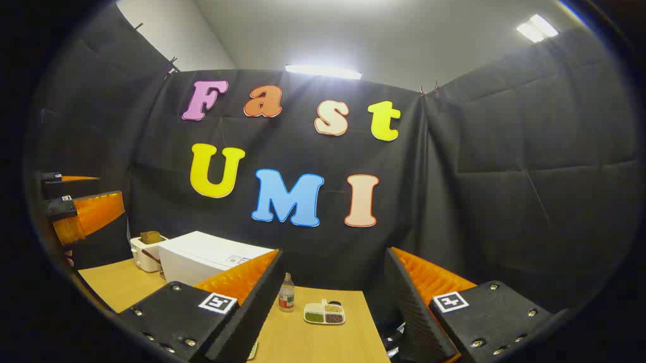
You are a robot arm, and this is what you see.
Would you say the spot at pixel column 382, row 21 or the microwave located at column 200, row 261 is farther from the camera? spot at pixel column 382, row 21
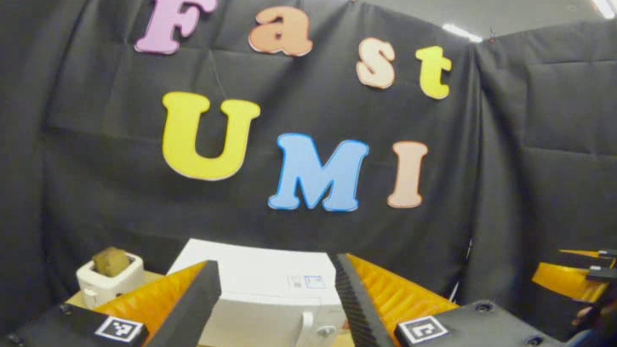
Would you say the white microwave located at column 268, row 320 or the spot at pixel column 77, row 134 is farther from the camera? spot at pixel column 77, row 134
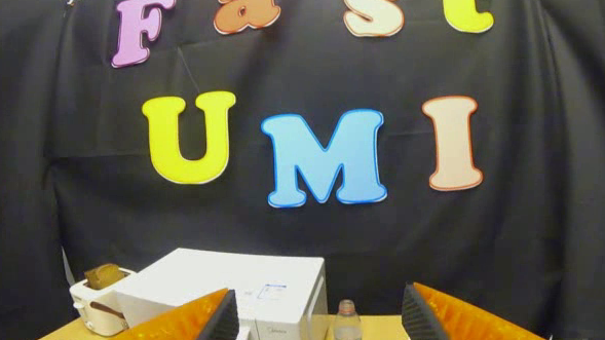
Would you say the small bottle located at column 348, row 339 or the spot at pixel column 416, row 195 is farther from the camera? spot at pixel column 416, row 195
